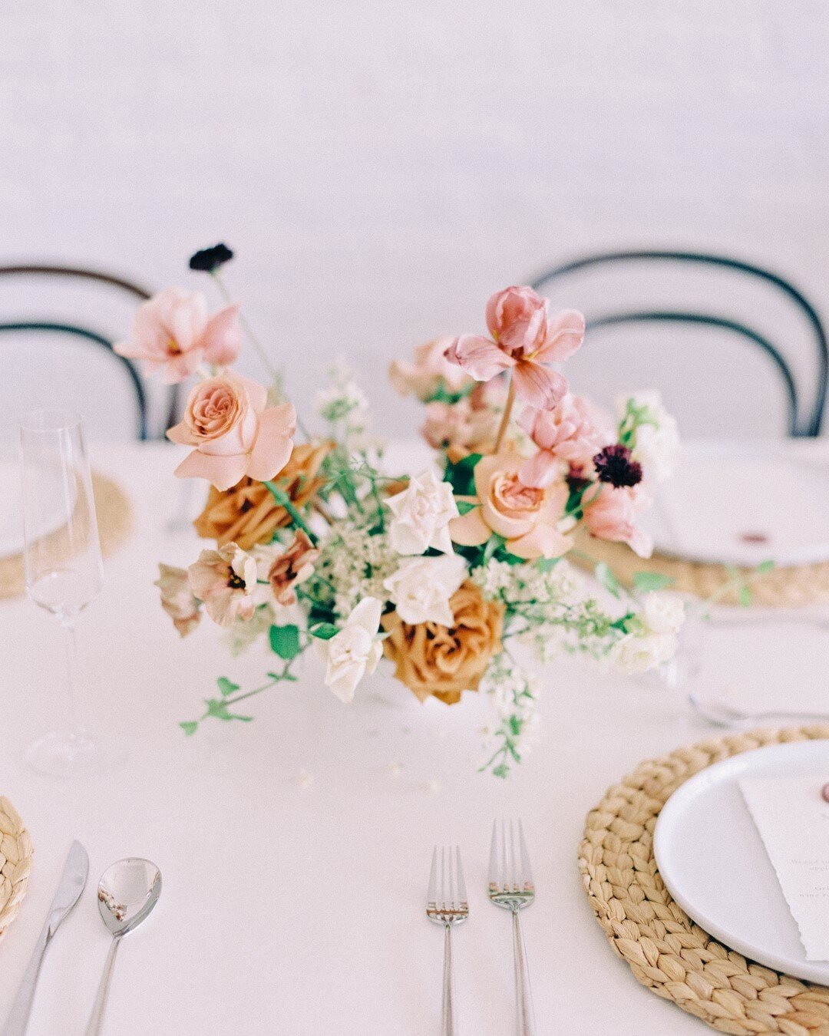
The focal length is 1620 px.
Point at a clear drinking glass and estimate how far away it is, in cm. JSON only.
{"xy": [60, 565], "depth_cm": 103.0}
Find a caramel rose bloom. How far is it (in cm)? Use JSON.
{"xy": [258, 503], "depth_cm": 104.0}
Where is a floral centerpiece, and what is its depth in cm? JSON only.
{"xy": [411, 527], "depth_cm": 96.8}
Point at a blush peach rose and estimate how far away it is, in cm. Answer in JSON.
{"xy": [233, 432], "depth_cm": 94.7}
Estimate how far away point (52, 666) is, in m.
1.192
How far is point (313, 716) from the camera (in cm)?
113.3
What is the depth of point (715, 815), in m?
1.006
